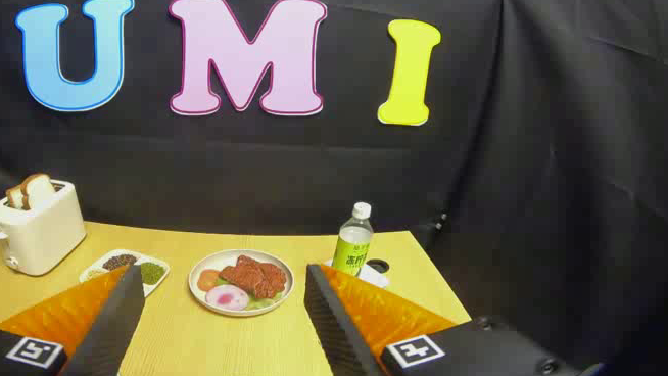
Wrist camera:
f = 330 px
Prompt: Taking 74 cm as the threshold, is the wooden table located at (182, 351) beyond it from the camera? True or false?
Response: False

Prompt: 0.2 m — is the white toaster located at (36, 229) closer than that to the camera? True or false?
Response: False

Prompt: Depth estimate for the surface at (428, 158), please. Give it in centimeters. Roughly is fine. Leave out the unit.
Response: 92

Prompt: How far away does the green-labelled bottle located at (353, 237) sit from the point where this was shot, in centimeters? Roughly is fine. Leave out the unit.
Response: 57

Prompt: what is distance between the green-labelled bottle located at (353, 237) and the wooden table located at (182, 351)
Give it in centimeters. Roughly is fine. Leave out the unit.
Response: 36

